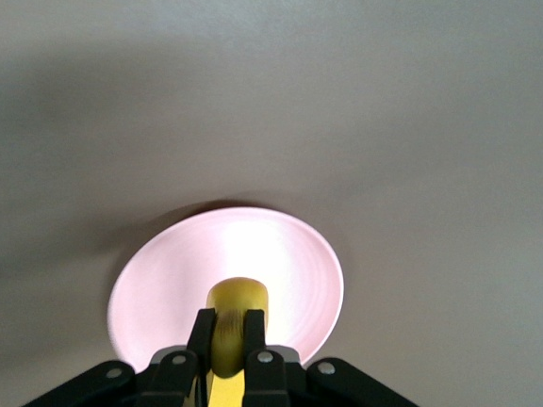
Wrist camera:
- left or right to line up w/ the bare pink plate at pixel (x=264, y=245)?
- Right.
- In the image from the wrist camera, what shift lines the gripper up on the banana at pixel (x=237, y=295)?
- Right: 0.3 cm; up: 1.4 cm.
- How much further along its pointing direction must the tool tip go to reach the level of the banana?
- 0.7 cm.
